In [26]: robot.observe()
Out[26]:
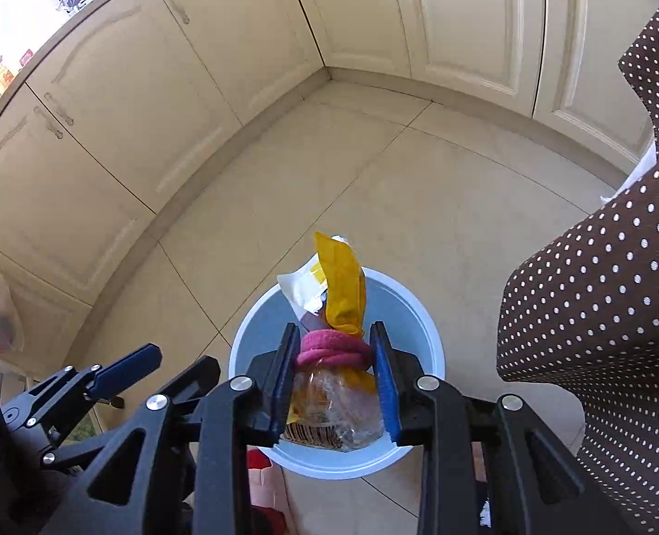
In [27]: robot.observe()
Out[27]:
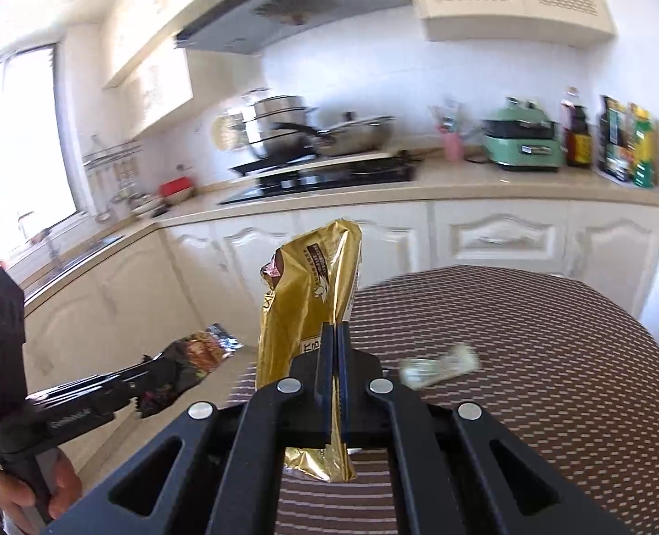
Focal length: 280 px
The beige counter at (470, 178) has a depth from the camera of 0.679 meters.
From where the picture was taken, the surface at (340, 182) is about 0.906 meters away.
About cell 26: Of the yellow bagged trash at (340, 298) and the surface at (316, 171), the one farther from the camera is the surface at (316, 171).
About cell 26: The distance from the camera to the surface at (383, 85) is 0.877 meters.
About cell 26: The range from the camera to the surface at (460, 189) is 0.625 meters.
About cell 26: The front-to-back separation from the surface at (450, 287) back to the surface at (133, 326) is 0.216 meters.
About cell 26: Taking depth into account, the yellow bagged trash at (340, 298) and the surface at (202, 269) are 0.750 meters apart.
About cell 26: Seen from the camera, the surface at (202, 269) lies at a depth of 0.753 meters.
